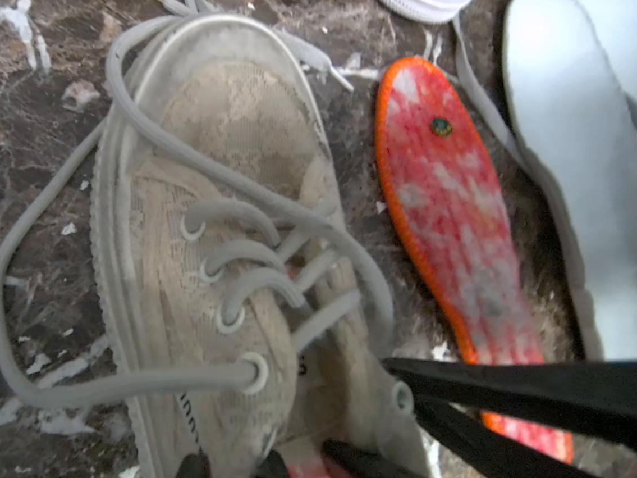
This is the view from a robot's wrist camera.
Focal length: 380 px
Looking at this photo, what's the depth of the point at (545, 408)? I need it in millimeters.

100

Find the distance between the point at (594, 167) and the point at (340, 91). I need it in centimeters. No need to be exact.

18

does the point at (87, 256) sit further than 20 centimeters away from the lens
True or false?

False

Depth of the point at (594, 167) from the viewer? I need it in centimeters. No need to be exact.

30

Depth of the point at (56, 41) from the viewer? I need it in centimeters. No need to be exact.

15

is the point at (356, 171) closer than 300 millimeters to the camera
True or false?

True

